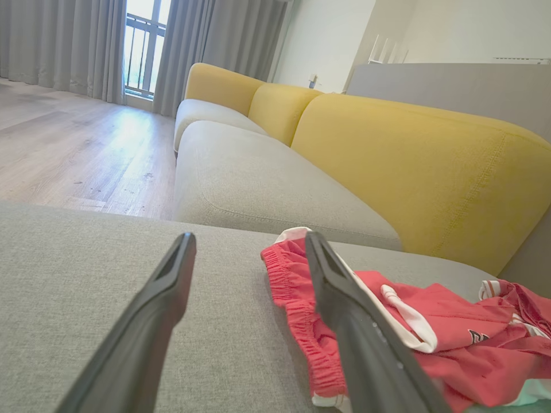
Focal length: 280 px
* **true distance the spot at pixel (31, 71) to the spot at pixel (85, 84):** 0.52 metres.
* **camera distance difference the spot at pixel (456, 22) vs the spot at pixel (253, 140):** 0.21 metres.
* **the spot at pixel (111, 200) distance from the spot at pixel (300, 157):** 0.81 metres.
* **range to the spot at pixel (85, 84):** 2.88 metres.
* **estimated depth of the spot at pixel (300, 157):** 1.23 metres.
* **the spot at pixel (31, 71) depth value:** 2.65 metres.
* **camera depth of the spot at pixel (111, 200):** 1.09 metres.
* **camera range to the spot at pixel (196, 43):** 3.07 metres.
